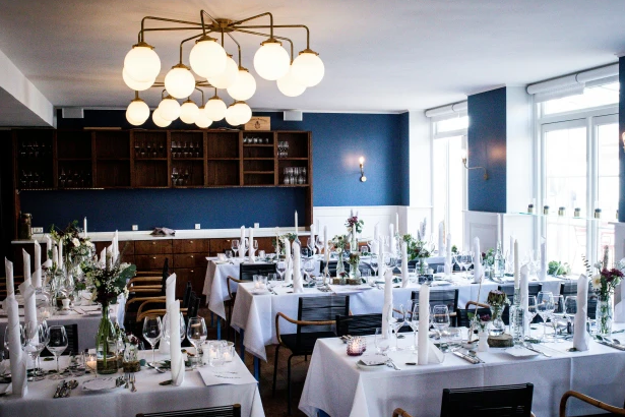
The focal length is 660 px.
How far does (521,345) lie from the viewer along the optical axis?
3797 millimetres

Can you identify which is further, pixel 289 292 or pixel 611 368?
pixel 289 292

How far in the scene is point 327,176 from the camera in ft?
40.1

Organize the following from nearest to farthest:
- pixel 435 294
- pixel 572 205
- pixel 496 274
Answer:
pixel 435 294 → pixel 496 274 → pixel 572 205

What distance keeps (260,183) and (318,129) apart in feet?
4.90

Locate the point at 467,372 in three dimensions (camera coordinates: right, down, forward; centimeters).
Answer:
(82, 87, 345)

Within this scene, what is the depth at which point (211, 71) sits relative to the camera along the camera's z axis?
423cm

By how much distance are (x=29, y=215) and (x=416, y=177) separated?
6640mm

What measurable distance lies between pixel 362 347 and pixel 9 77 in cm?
525

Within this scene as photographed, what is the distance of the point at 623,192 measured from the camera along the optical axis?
696 cm

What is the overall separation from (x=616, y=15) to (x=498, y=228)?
430cm

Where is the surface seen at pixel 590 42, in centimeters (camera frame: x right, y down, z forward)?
(271, -162, 634)

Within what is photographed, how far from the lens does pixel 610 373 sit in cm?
365

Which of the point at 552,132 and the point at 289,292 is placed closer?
the point at 289,292

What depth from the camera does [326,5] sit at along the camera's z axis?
194 inches

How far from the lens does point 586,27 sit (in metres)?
5.76

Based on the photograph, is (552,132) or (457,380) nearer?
(457,380)

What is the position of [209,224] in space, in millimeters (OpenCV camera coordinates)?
(-1808, 280, 11697)

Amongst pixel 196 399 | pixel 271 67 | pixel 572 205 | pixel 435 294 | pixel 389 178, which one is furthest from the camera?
pixel 389 178

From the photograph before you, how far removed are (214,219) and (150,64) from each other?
25.0ft

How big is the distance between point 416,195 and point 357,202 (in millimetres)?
1107

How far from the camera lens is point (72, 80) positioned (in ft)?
27.4

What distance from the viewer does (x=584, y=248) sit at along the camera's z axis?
26.8ft
